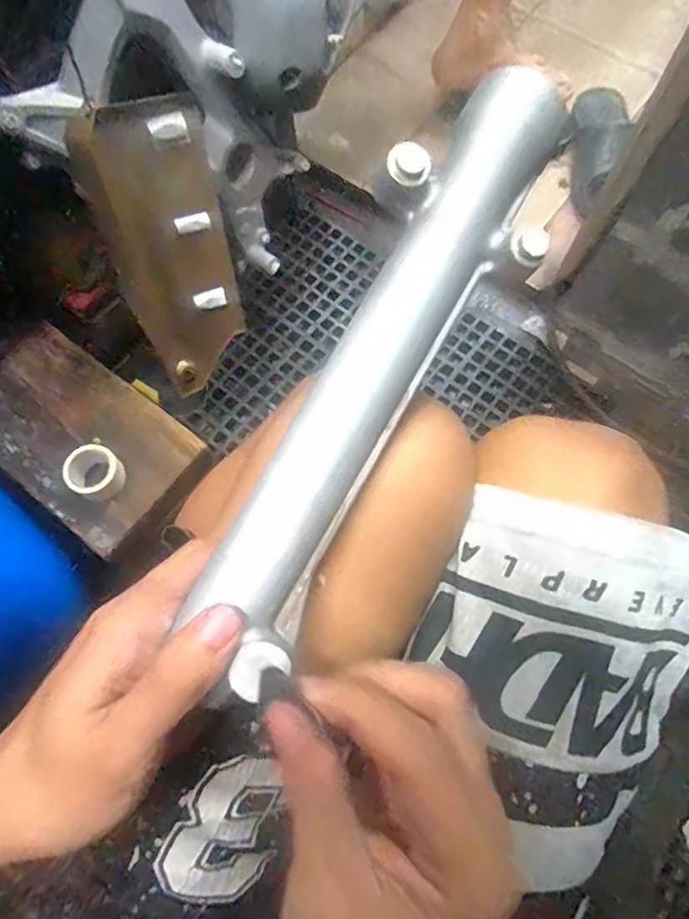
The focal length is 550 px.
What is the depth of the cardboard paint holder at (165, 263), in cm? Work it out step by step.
Opposite edges: (128, 102), (195, 393)
Real size ≈ 34.5 cm
Size in the image = sqrt((195 - 128)^2 + (393 - 102)^2) = 299 px
Distance = focal length * real size / size in the image = 550 * 34.5 / 299 = 63.5 cm
